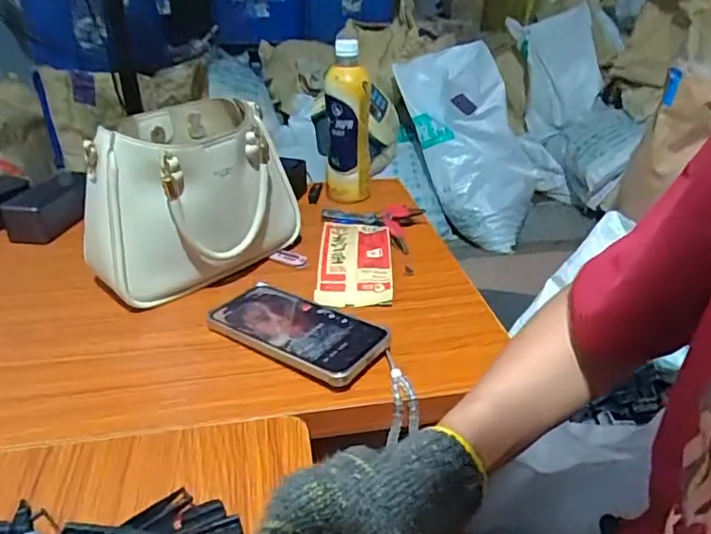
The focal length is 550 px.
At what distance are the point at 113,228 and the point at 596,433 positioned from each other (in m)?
0.456

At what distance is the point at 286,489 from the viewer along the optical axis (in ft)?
0.800

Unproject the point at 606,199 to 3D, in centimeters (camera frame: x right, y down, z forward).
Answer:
(90.1, -24.2, 196.5)

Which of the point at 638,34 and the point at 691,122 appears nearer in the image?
the point at 691,122

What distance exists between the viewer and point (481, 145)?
1.850 metres

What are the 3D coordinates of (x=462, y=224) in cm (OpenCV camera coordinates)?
(36.5, -14.6, 186.7)

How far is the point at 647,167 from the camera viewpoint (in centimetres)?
141.0

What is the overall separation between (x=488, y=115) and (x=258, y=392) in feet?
5.208

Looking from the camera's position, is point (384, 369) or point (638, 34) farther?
point (638, 34)

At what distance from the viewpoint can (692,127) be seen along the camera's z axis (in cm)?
129.5

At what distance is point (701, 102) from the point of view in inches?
50.09

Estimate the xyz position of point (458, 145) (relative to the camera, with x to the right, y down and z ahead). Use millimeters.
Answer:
(342, -404, 1814)

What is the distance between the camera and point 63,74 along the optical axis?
4.007 ft

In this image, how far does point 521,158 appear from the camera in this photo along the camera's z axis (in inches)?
76.18

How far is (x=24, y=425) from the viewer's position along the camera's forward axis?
0.420 metres

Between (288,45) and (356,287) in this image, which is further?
(288,45)

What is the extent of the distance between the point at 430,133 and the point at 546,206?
0.684 meters

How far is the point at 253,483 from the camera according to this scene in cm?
37.4

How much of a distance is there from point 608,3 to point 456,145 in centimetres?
117.9

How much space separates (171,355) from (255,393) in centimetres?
9.5

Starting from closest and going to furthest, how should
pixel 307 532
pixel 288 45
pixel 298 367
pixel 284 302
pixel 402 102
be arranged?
pixel 307 532, pixel 298 367, pixel 284 302, pixel 402 102, pixel 288 45

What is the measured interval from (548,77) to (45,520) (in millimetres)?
2310

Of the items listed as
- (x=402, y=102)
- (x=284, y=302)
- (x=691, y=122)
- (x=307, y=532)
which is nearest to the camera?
(x=307, y=532)
